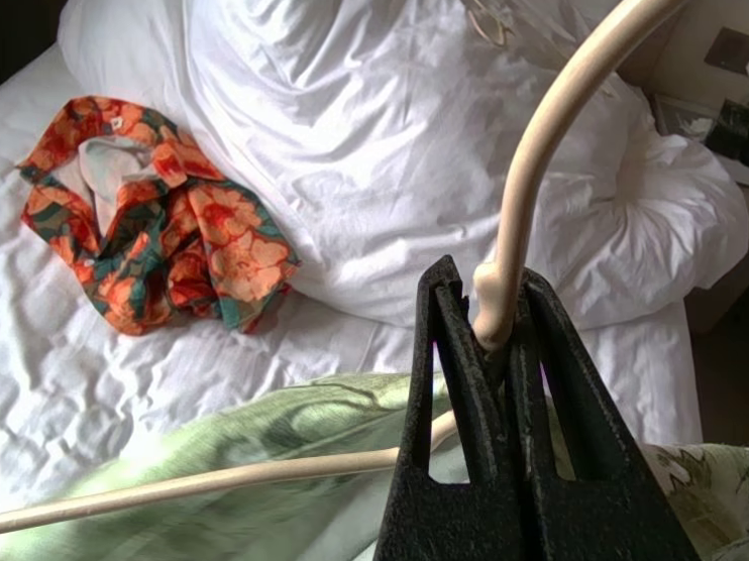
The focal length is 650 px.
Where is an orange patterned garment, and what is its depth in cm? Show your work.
Position in the image: (166, 236)
Opposite edges: (86, 294), (209, 162)
Span in the image = sqrt((209 - 86)^2 + (294 - 162)^2) = 180 px
Physical span: about 22.8 cm
Distance from the camera = focal length * physical span / span in the image = 650 * 22.8 / 180 = 82.3 cm
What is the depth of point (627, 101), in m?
1.069
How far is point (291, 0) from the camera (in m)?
0.765
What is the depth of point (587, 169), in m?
0.884
